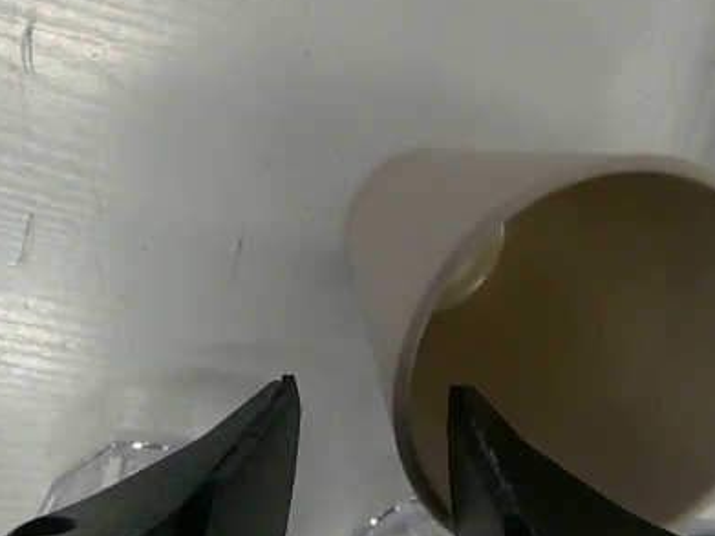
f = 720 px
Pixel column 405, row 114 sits 24.6 cm from the camera.
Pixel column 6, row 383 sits 23.6 cm from the camera.
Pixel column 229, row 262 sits 24.4 cm from the camera.
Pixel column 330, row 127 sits 24.2 cm from the camera.
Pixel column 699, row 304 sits 16.1 cm from the camera.
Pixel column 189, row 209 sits 23.7 cm from the camera.
